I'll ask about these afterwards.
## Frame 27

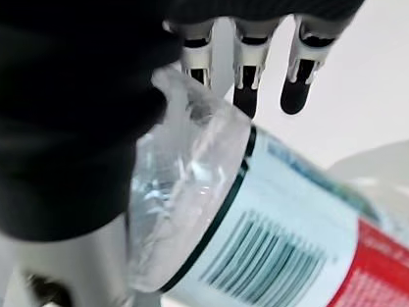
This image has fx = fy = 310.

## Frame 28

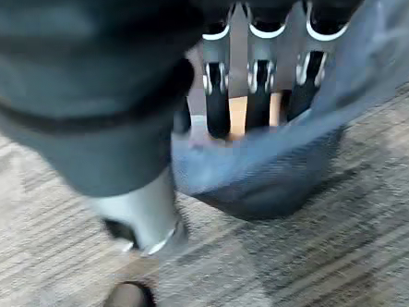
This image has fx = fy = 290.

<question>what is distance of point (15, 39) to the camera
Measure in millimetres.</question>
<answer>63 millimetres</answer>
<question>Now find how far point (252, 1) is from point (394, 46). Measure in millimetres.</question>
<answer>127 millimetres</answer>
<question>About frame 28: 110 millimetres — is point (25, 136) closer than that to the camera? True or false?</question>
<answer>true</answer>
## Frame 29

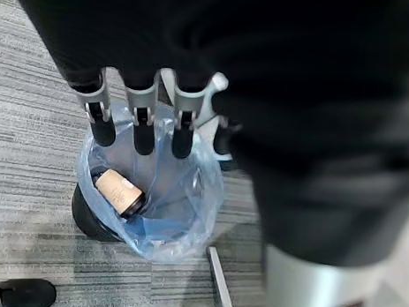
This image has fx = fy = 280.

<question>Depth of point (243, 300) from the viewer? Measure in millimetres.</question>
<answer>720 millimetres</answer>
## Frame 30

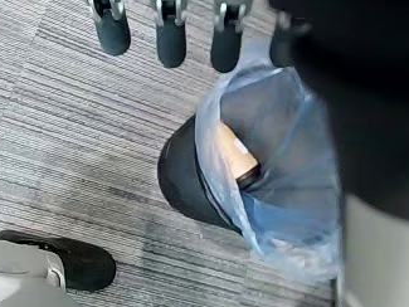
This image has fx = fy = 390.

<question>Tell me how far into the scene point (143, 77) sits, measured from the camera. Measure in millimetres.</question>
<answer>638 millimetres</answer>
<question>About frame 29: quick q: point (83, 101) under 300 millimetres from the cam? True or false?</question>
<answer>true</answer>
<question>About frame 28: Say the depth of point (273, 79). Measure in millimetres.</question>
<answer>137 millimetres</answer>
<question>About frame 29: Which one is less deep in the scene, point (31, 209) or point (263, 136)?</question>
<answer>point (263, 136)</answer>
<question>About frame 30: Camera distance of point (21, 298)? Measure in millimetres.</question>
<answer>247 millimetres</answer>
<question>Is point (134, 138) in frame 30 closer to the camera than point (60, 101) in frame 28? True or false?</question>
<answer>false</answer>
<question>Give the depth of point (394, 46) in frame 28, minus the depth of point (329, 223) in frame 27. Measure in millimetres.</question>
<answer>62 millimetres</answer>
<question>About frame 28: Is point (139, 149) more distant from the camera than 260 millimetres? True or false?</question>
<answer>false</answer>
